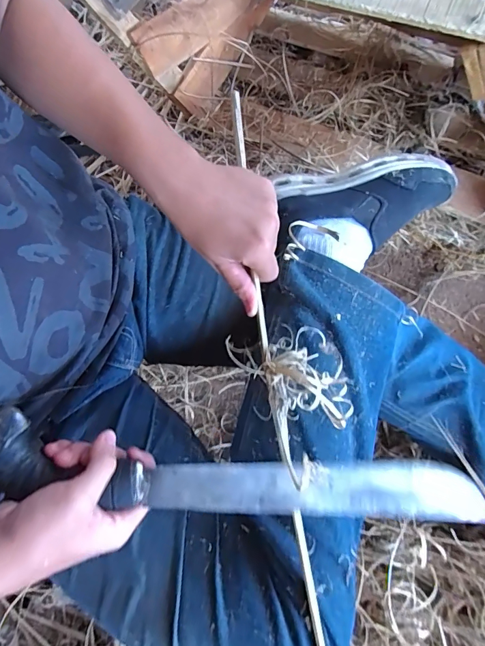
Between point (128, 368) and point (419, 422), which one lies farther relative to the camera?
point (419, 422)

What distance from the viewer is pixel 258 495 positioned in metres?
0.334

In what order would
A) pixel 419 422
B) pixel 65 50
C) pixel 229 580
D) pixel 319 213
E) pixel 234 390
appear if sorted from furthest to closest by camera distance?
pixel 234 390, pixel 419 422, pixel 319 213, pixel 229 580, pixel 65 50

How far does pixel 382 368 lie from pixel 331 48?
624mm

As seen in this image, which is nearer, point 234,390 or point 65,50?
point 65,50

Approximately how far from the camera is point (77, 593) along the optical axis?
389mm

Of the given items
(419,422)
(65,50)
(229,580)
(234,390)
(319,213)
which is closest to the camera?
(65,50)

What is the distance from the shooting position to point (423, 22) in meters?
0.350

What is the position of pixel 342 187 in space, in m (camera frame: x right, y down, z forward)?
(0.123, -0.175, 0.451)

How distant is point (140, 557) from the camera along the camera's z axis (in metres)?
0.362

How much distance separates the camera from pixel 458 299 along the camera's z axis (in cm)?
69.2

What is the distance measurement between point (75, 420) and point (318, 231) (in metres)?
0.318

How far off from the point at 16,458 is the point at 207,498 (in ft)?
0.471

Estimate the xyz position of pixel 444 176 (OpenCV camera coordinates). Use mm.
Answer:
(250, -189, 456)

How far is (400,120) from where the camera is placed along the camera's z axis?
0.631 metres

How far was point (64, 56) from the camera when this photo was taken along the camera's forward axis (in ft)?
0.830

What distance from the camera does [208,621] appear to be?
1.144 ft

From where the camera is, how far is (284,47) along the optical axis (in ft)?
2.180

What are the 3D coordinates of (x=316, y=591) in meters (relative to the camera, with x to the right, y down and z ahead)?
(0.056, 0.197, 0.355)

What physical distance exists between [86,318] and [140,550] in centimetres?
19.7

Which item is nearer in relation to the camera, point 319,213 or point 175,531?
point 175,531

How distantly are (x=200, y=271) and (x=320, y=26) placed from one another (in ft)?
2.061

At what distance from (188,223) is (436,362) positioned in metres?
0.397
